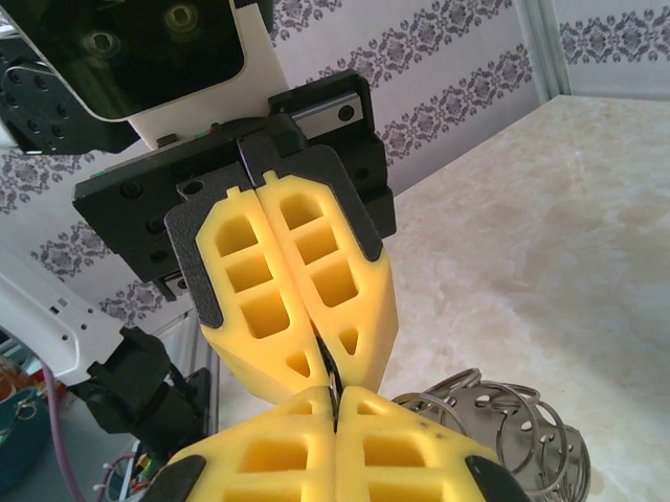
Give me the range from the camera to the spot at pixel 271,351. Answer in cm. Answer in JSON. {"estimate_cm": 9.9}
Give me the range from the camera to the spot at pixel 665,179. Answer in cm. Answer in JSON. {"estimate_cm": 43.2}
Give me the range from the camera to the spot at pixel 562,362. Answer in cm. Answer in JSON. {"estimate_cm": 33.0}
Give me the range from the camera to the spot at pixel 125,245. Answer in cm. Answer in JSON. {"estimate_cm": 13.6}
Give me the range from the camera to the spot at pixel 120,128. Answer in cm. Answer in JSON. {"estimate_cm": 19.6}
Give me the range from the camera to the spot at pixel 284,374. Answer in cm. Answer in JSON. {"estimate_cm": 9.7}
